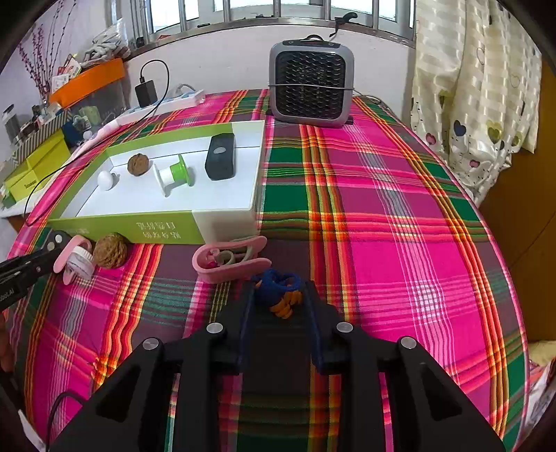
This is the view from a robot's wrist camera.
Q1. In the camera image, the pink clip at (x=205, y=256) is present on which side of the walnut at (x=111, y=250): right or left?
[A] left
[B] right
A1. [B] right

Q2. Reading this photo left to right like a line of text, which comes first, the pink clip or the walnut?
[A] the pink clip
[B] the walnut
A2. [B] the walnut

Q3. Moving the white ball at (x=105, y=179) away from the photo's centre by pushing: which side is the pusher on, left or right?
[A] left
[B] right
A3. [B] right

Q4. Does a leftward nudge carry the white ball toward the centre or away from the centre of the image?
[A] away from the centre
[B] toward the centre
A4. [A] away from the centre

